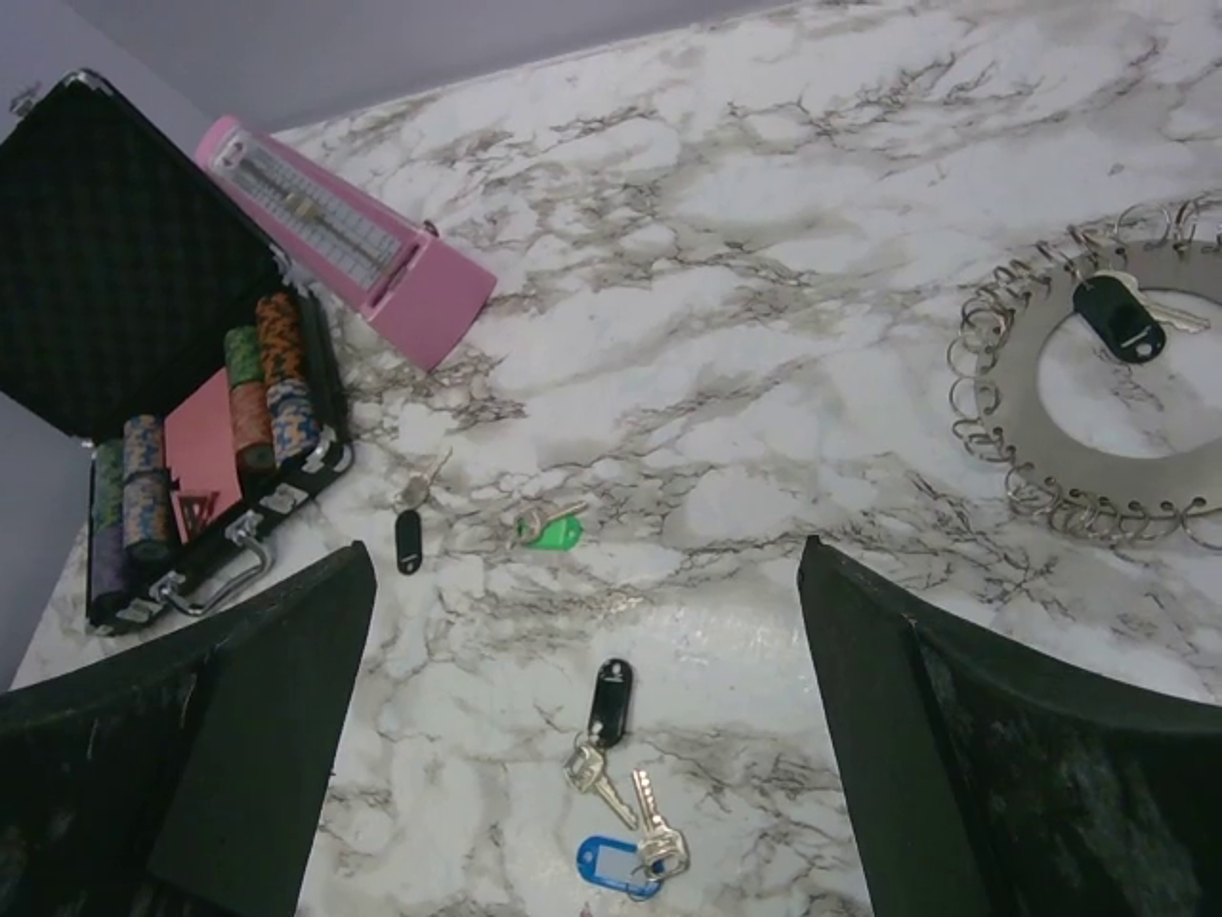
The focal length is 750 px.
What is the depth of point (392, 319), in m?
0.548
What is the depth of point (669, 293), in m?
0.497
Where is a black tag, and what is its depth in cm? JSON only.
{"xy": [1121, 323], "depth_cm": 35.0}
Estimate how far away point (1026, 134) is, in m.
0.411
